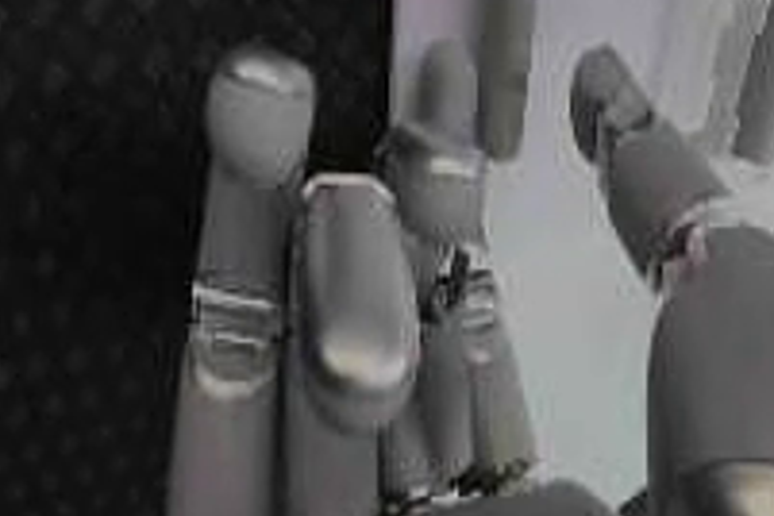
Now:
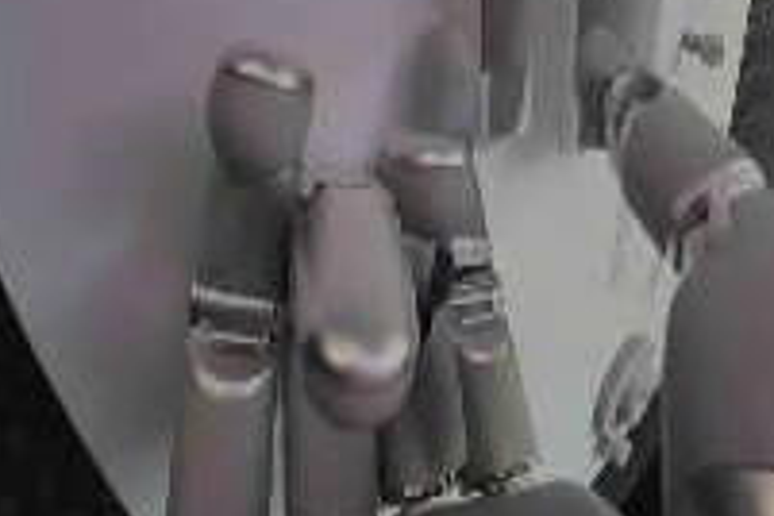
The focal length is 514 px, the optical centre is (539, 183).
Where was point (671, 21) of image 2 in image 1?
out of view
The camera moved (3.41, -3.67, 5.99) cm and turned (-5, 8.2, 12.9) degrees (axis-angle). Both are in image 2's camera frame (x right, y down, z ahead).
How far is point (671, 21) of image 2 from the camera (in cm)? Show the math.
In image 1: out of view, so can't triangulate
Depth: about 22.7 cm
